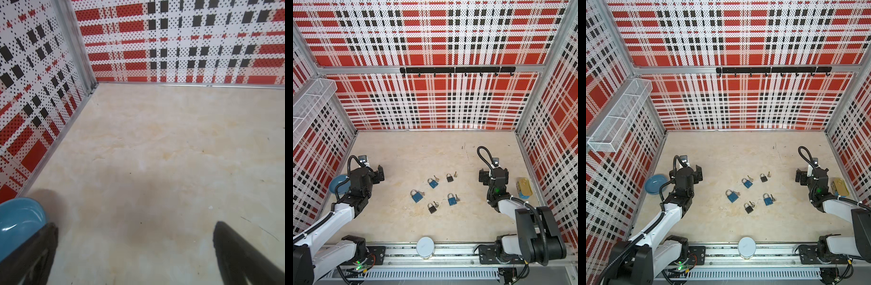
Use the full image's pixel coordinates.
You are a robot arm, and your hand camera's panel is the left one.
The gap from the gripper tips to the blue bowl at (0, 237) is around 26.1 centimetres.
